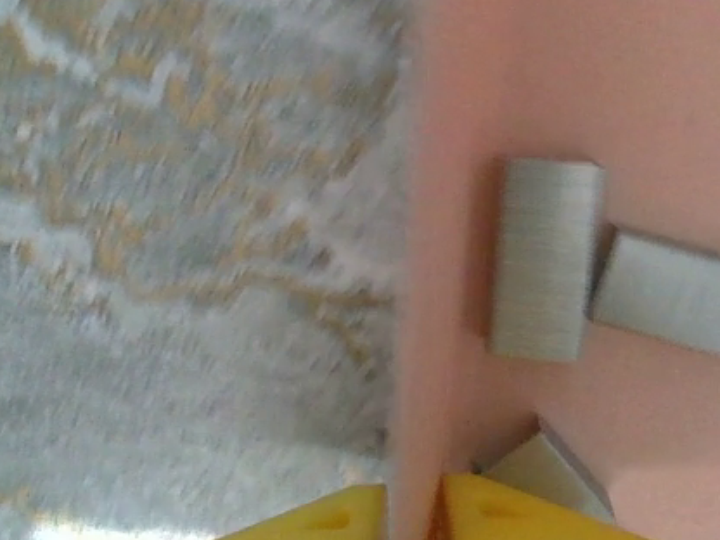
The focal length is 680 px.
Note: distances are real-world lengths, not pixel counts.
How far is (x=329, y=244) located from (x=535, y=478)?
4.4cm

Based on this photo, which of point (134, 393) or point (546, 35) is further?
point (134, 393)

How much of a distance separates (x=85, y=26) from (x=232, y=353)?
0.05 m

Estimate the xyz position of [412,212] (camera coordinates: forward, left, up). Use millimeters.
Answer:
(94, -7, 8)

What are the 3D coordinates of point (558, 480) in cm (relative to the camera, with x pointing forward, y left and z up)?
(9.4, -2.8, -3.0)

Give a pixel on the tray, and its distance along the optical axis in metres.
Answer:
[416,272], 0.095 metres

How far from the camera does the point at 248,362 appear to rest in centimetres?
10.2

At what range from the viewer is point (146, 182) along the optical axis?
9.7 centimetres

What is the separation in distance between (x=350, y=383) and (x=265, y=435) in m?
0.02

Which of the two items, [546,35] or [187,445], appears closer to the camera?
[546,35]

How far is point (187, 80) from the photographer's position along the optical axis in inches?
3.63

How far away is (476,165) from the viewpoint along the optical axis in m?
0.09

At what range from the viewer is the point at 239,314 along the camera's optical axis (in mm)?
101

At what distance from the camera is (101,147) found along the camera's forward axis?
0.10 meters

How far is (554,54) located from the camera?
8.6 cm

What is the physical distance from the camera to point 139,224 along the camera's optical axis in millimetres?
99
